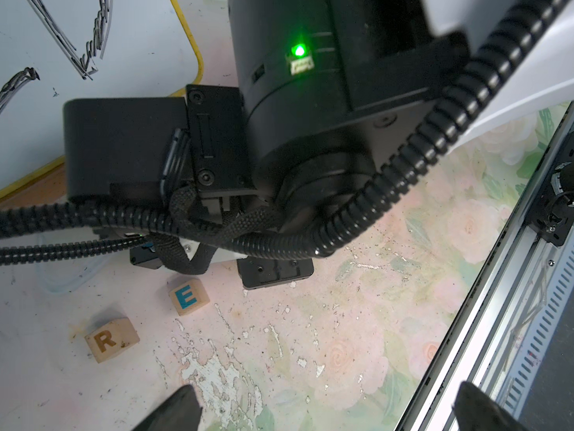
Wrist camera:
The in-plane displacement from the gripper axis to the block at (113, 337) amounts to 219 mm left and 121 mm down.
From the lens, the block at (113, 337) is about 272 mm away.
